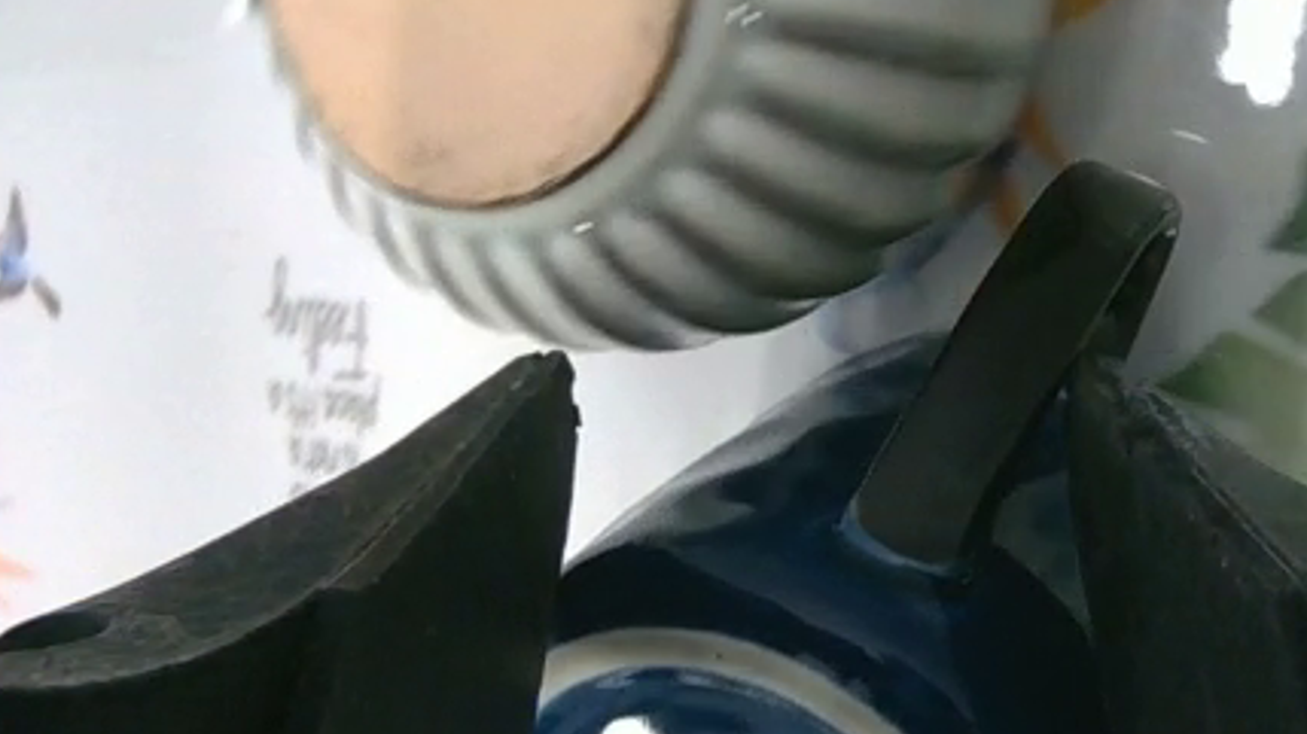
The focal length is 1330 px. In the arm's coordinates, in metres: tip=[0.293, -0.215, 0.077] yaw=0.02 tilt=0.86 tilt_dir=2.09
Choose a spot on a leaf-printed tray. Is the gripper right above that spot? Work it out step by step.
Leaf-printed tray: pixel (68, 321)
Spot straight below the gripper: (815, 459)
Error right in the image ≈ -0.227 m
Error up in the image ≈ -0.009 m (measured parallel to the ground, though from here the point appears above the landing spot)
Image right, in the arm's axes = (cos(yaw), sin(yaw)) = (cos(0.02), sin(0.02)) = (1.000, 0.020)
Image up, in the arm's axes = (-sin(yaw), cos(yaw)) = (-0.020, 1.000)
Move = error right × image right + error up × image up = -0.227 × (1.000, 0.020) + (-0.009) × (-0.020, 1.000) = (-0.227, -0.014) m
New position = tip + move = (0.293, -0.215) + (-0.227, -0.014) = (0.066, -0.229) m
Distance to move = √((-0.227)² + (-0.014)²) = 0.227 m
Lined up (within 0.02 m)? 0.227 ≥ 0.02, so no
